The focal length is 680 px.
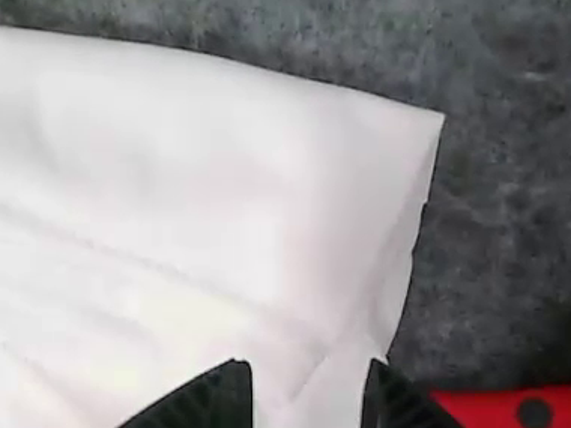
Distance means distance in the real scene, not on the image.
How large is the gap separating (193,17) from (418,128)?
0.204 ft

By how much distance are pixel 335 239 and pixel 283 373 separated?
0.04 metres

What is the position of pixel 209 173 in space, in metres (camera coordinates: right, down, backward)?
(-0.019, -0.010, -0.175)

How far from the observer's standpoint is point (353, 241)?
17.8cm

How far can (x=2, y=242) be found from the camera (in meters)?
0.18

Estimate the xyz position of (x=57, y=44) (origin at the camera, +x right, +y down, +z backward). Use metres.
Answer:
(-0.055, -0.041, -0.169)

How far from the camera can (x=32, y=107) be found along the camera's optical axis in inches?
6.75

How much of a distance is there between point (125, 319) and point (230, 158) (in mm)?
52

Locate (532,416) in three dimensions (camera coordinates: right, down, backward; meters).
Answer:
(0.062, 0.051, -0.167)

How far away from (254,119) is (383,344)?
7.0cm

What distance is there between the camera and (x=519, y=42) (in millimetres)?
175

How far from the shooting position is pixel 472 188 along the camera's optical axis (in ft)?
0.59

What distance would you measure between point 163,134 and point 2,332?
68mm

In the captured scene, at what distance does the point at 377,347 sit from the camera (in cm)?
18.3

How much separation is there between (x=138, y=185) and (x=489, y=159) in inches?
3.59

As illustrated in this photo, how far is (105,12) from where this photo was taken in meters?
0.17

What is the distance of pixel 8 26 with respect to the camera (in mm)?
169

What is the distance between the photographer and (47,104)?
17.2 cm
